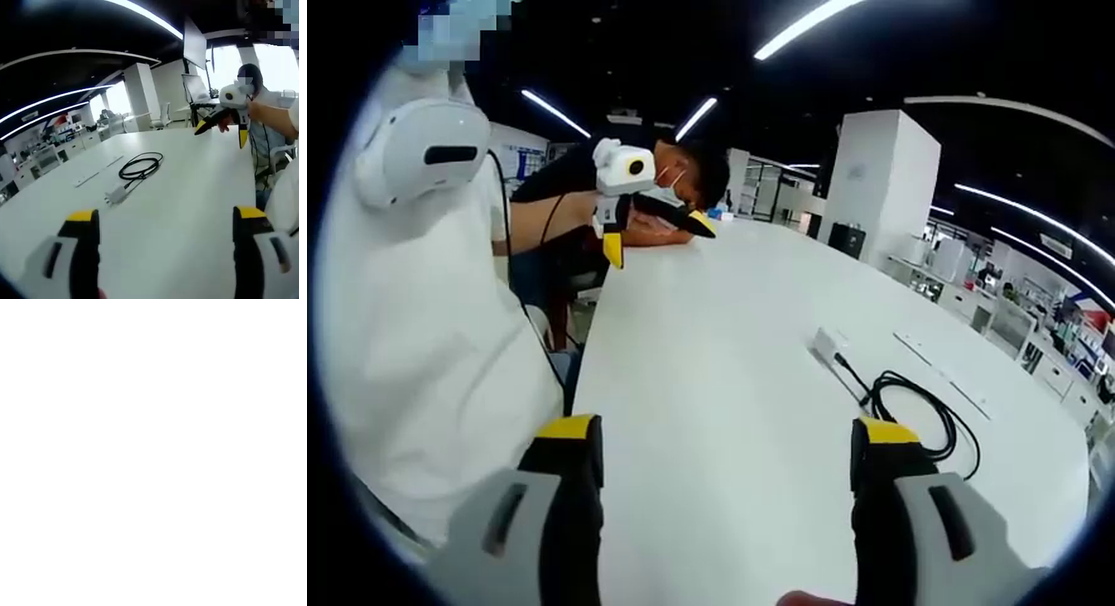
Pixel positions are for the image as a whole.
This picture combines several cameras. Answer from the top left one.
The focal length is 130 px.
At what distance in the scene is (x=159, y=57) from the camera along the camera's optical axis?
13.324 ft

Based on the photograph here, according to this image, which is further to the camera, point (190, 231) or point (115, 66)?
point (115, 66)

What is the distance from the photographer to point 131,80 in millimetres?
4273

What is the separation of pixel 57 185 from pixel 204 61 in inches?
59.29

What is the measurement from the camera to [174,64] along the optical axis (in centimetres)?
406.3

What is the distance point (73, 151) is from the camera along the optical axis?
7.112ft

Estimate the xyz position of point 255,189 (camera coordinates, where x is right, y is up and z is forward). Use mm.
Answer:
(233, -92, 212)

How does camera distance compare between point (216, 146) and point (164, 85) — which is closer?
point (216, 146)

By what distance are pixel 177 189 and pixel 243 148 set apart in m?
0.30

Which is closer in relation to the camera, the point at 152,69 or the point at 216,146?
the point at 216,146

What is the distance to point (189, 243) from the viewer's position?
0.553ft

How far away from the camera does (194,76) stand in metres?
0.93

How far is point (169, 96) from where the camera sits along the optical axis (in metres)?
4.53

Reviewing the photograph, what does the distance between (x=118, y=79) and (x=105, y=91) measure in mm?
1015

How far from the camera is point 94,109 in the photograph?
20.481 feet

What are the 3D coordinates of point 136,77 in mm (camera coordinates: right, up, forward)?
(-505, 2526, 4125)

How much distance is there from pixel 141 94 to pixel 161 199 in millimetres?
4453
